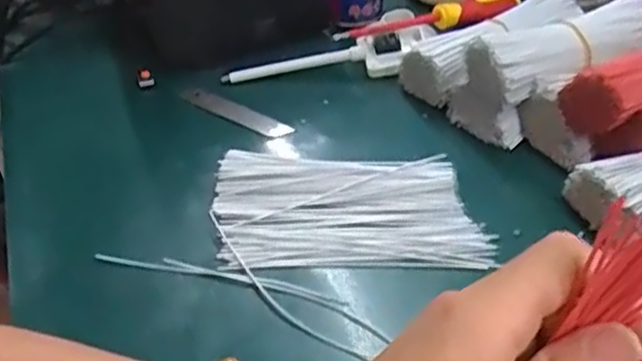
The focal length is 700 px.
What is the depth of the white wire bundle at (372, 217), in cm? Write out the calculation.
Endpoints: (224, 233), (498, 237)
Physical size ≈ 16.2 cm
Apparent size = √((498 - 224)² + (237 - 233)²) = 274 px
Depth = focal length × physical size / apparent size = 700 × 16.2 / 274 = 41.4 cm
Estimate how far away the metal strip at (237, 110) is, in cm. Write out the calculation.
Endpoints: (184, 90), (287, 135)
Physical size ≈ 8.3 cm
Apparent size = √((287 - 184)² + (135 - 90)²) = 112 px
Depth = focal length × physical size / apparent size = 700 × 8.3 / 112 = 51.9 cm
